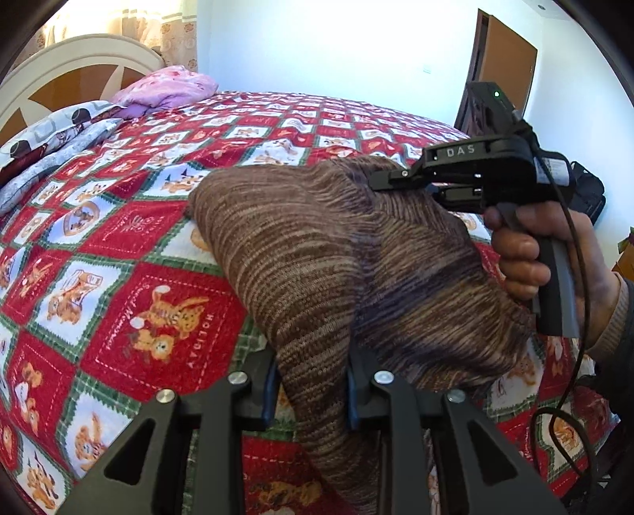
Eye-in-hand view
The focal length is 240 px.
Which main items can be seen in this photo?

The photo shows a bed with a patterned cover, pillows, a headboard, a curtain, a brown knitted item, a doorway, and a hand holding a black gripper device.

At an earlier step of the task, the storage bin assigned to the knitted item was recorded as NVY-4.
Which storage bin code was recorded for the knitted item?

Bin NVY-4

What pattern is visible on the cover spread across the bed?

The cover has a patchwork of red and white squares with green borders and small animal figures.

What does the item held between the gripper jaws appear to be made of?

It appears to be made of a soft knitted fabric.

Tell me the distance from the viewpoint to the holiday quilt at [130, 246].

It's about 160 mm away.

